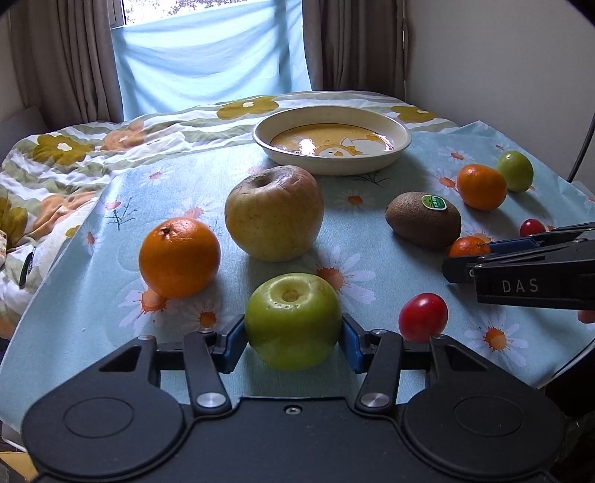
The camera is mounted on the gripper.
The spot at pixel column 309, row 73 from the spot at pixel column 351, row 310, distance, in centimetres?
~159.7 centimetres
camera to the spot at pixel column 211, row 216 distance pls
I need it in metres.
~0.260 metres
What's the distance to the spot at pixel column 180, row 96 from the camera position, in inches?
~52.0 inches
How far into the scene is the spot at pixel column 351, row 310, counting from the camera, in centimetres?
~17.8 centimetres
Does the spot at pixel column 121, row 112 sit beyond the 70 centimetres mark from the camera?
yep
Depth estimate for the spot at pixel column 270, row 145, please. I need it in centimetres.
~34.7 centimetres
